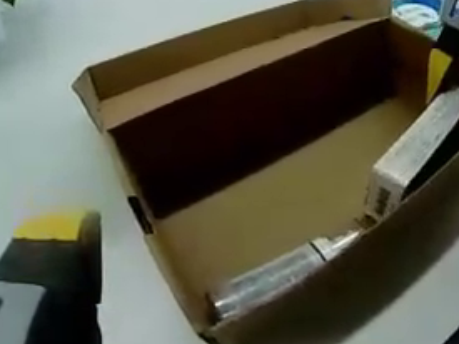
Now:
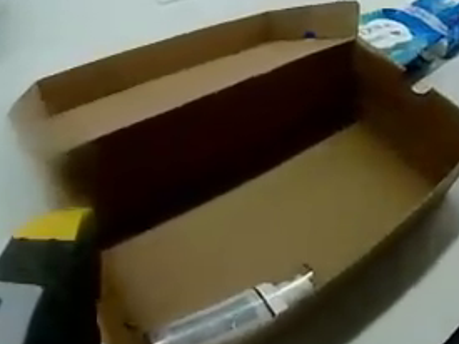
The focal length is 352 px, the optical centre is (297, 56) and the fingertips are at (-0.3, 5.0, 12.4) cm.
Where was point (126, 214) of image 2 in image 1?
[177, 186]
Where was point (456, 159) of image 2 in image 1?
out of view
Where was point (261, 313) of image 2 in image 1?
[317, 263]
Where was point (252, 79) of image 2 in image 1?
[295, 55]
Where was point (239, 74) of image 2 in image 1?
[281, 52]
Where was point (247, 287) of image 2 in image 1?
[304, 242]
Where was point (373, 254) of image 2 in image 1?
[419, 211]
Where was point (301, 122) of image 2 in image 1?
[342, 97]
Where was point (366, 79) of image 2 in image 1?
[401, 55]
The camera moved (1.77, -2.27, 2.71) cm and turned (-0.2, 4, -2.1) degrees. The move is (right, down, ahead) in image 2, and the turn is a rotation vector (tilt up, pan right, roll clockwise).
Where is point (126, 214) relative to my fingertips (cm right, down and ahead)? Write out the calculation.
Match in image 1: (177, 186)
Lens distortion: too large to triangulate
Estimated depth: about 23.8 cm
Right of the camera: about -13.7 cm
Down from the camera: about 12.7 cm
From the fingertips = (right, down, depth) - fingertips = (-13.7, 12.7, 23.8) - (-0.3, 5.0, 12.4) = (-13.4, 7.7, 11.4) cm
Would the fingertips close on that exact spot? no
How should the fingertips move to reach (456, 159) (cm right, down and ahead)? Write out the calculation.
Match in image 1: out of view, so can't triangulate
Estimated depth: about 27.5 cm
Right of the camera: about 13.9 cm
Down from the camera: about 9.0 cm
From the fingertips = (right, down, depth) - fingertips = (13.9, 9.0, 27.5) - (-0.3, 5.0, 12.4) = (14.2, 4.0, 15.1) cm
Would the fingertips close on that exact spot? no
